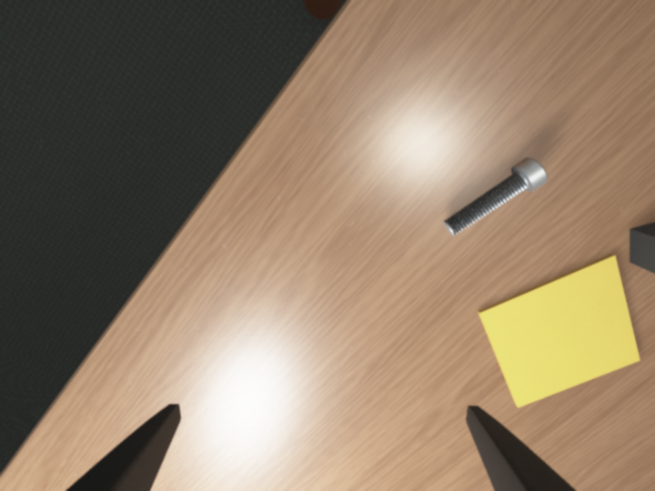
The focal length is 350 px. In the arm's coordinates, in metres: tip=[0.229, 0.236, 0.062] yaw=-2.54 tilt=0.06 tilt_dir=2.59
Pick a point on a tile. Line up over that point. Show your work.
Tile: at (562, 331)
Spot straight below the gripper: (320, 264)
Offset right in the image ≈ 0.172 m
Offset up in the image ≈ -0.050 m
Image right, in the arm's axes = (cos(yaw), sin(yaw)) = (cos(-2.54), sin(-2.54)) = (-0.824, -0.566)
Image up, in the arm's axes = (-sin(yaw), cos(yaw)) = (0.566, -0.824)
Move = offset right × image right + offset up × image up = 0.172 × (-0.824, -0.566) + (-0.050) × (0.566, -0.824) = (-0.170, -0.056) m
New position = tip + move = (0.229, 0.236) + (-0.170, -0.056) = (0.059, 0.180) m
Distance to move = √((-0.170)² + (-0.056)²) = 0.179 m
Already lined up (within 0.02 m)? 0.179 ≥ 0.02, so no
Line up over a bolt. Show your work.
Bolt: at (504, 190)
Spot straight below the gripper: (320, 264)
Offset right in the image ≈ 0.106 m
Offset up in the image ≈ 0.052 m
Image right, in the arm's axes = (cos(yaw), sin(yaw)) = (cos(-2.54), sin(-2.54)) = (-0.824, -0.566)
Image up, in the arm's axes = (-sin(yaw), cos(yaw)) = (0.566, -0.824)
Move = offset right × image right + offset up × image up = 0.106 × (-0.824, -0.566) + 0.052 × (0.566, -0.824) = (-0.058, -0.103) m
New position = tip + move = (0.229, 0.236) + (-0.058, -0.103) = (0.171, 0.133) m
Distance to move = √((-0.058)² + (-0.103)²) = 0.118 m
Already lined up (within 0.02 m)? 0.118 ≥ 0.02, so no
